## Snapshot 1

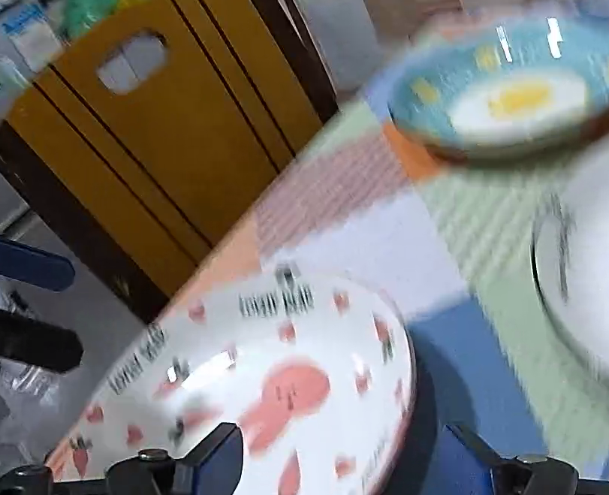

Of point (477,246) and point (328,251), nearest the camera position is point (477,246).
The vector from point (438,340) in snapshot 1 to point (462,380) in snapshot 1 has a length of 1.2 inches.
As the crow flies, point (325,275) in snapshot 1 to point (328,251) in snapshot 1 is 3.1 inches.
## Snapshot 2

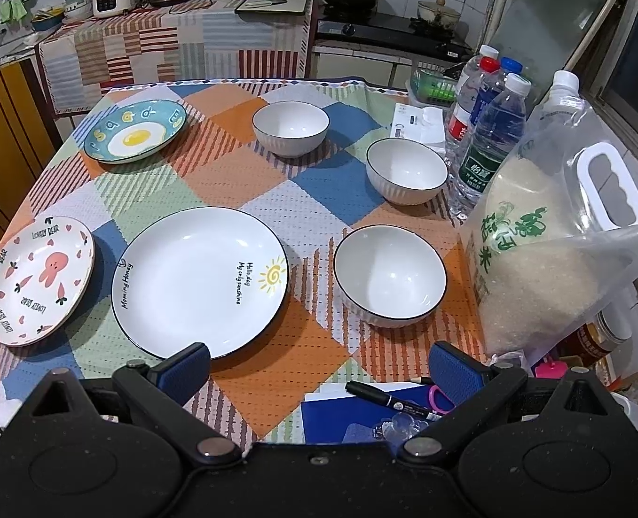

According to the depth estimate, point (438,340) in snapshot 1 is 11.0 inches from the camera.
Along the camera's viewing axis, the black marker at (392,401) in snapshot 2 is 12.5 inches out.
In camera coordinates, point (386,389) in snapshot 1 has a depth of 9.7 inches.
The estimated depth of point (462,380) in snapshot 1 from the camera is 10.0 inches.
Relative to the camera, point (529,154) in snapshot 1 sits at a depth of 14.5 inches.
